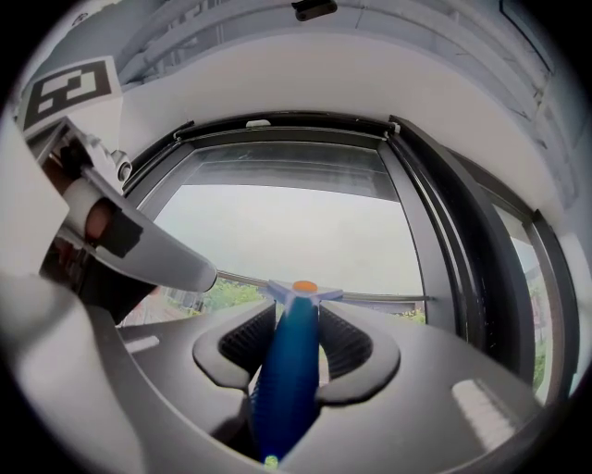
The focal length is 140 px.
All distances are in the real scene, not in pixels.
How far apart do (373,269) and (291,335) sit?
178 millimetres

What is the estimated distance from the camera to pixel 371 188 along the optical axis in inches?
11.89

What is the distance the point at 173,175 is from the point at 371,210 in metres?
0.681

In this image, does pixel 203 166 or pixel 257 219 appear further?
pixel 203 166

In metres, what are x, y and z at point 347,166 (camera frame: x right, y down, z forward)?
(0.139, -0.191, 0.352)

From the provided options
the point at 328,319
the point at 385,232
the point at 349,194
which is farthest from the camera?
the point at 349,194

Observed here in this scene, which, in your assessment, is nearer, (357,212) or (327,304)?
(327,304)

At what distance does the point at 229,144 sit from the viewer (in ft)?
1.547

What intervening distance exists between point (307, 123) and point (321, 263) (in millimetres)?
380

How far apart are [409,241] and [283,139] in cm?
48.0

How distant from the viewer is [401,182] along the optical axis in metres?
0.255

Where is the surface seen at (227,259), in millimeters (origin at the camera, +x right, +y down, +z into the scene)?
(-126, 45, 233)

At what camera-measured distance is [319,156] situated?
1.250 feet

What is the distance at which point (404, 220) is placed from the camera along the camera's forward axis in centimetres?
24.5

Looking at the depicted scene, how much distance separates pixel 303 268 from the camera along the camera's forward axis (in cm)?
21.7

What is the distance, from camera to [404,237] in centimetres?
22.6

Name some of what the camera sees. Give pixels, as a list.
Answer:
- handle (287, 370)

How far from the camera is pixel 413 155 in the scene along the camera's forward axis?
0.227m
